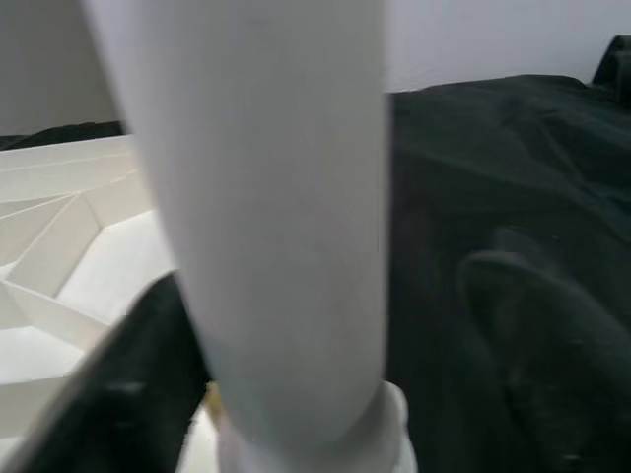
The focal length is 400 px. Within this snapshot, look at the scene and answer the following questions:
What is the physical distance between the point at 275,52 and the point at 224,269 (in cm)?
3.1

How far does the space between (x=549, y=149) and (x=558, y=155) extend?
0.012 meters

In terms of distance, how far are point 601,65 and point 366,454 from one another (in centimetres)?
50.9

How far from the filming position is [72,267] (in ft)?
0.928

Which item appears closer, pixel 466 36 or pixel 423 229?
pixel 423 229

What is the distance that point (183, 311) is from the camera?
2.69 inches

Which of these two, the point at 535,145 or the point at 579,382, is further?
the point at 535,145

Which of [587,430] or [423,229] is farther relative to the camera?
[423,229]

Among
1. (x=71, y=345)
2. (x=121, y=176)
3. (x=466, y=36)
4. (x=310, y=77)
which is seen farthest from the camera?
(x=466, y=36)

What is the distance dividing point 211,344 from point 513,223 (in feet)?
0.808

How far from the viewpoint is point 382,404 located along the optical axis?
78mm

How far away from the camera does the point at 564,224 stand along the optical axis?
25.4cm

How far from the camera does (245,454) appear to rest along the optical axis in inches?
2.96

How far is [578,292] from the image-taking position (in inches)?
2.87

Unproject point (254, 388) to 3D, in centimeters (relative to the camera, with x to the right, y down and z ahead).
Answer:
(-1.0, 2.6, 6.6)

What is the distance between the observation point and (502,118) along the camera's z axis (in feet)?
1.329

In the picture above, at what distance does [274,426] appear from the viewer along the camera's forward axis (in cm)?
6.8

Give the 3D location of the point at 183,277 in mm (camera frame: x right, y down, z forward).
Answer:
(-22, 8, 66)

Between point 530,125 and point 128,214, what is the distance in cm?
38.2

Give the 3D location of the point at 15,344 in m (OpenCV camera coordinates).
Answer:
(-0.169, 0.064, 0.223)

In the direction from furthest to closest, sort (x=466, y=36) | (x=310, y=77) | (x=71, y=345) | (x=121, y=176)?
(x=466, y=36), (x=121, y=176), (x=71, y=345), (x=310, y=77)

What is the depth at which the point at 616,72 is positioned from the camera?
393 mm

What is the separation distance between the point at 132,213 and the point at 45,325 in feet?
0.419
